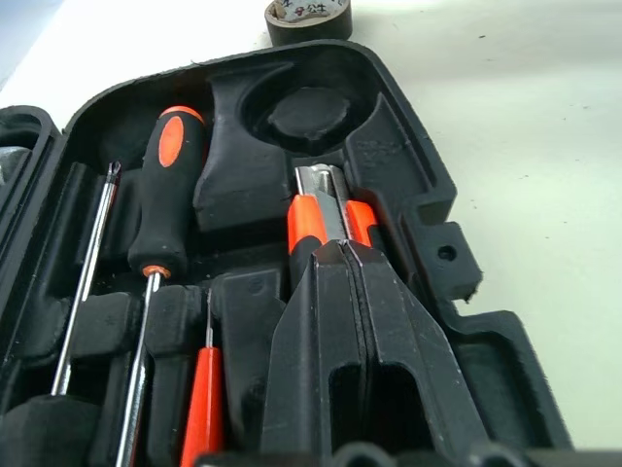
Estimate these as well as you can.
Pixel (359, 356) is at a depth of 58 mm.
The camera is separated from pixel (70, 412) by 94 mm.
Between pixel (602, 311) and pixel (384, 94), the one closer to the camera is pixel (602, 311).
From the viewpoint of this photo, pixel (227, 275) is 111 mm away.
